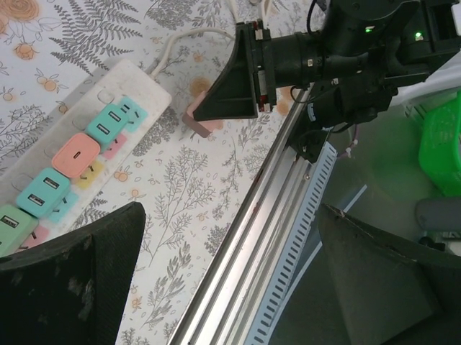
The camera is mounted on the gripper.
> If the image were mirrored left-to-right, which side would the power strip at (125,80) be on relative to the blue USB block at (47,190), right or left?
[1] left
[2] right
1
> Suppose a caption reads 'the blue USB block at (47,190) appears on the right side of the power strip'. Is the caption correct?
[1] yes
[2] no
2
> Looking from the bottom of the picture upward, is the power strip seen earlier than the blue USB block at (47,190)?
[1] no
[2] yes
1
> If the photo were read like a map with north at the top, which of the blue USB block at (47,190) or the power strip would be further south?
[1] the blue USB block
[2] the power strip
1
